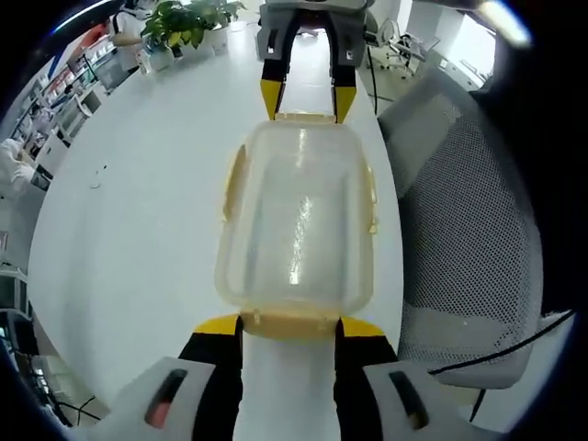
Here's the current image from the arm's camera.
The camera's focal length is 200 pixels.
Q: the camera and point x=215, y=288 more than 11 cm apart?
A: yes
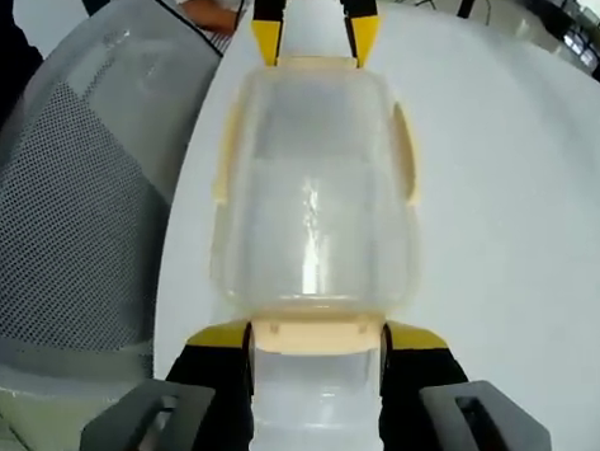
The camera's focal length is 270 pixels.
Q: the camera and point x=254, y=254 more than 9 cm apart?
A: yes
